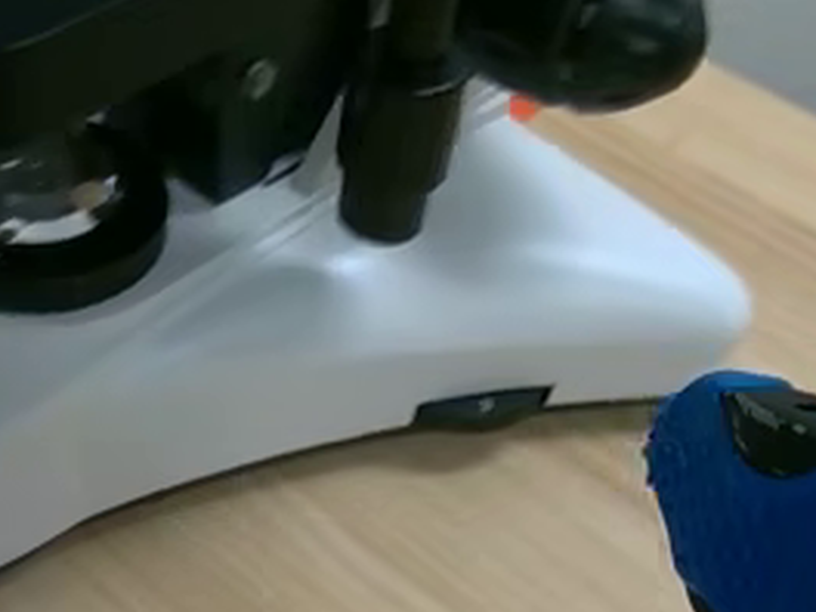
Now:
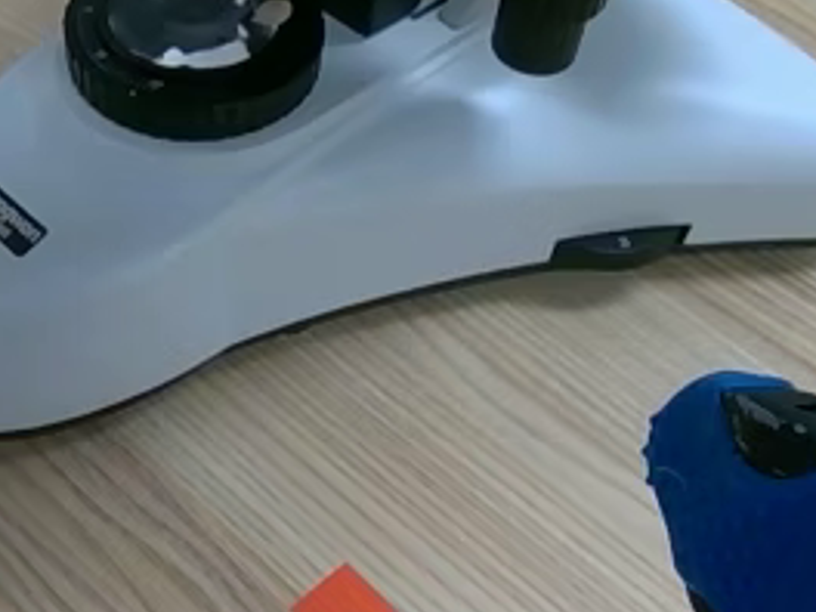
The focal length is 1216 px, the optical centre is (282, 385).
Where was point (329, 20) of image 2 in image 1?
[175, 189]
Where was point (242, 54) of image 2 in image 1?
[84, 225]
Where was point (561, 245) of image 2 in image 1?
[423, 409]
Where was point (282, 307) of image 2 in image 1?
[134, 480]
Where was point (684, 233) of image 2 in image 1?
[547, 393]
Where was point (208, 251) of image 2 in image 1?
[49, 428]
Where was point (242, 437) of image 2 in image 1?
out of view
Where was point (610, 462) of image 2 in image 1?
out of view
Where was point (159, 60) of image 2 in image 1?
out of view
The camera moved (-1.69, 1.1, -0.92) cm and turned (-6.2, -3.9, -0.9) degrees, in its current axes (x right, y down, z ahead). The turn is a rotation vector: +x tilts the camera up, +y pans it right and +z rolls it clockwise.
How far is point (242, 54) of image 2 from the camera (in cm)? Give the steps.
Same point in image 1: (84, 225)
Lens distortion: small
Without the rotation = (84, 225) rotated by (6.2, 3.9, 0.9) degrees = (169, 88)
Disparity in x = 169 - 242 = -73 px
Pixels from centre = 169 - 282 = -113 px
Depth = (focal length × move right - pixels from centre × move ahead) / disparity = (1216 × (-1.69) - (-113) × (-0.92)) / (-73) = (-2055.04 - 103.96) / (-73) = -2159 / (-73) = 29.6 cm
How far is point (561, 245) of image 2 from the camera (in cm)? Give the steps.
Same point in image 1: (423, 409)
Lens distortion: small
Without the rotation = (423, 409) rotated by (6.2, 3.9, 0.9) degrees = (509, 280)
Disparity in x = 509 - 561 = -52 px
Pixels from centre = 509 - 282 = 227 px
Depth = (focal length × move right - pixels from centre × move ahead) / disparity = (1216 × (-1.69) - 227 × (-0.92)) / (-52) = (-2055.04 - (-208.84)) / (-52) = -1846.2 / (-52) = 35.5 cm
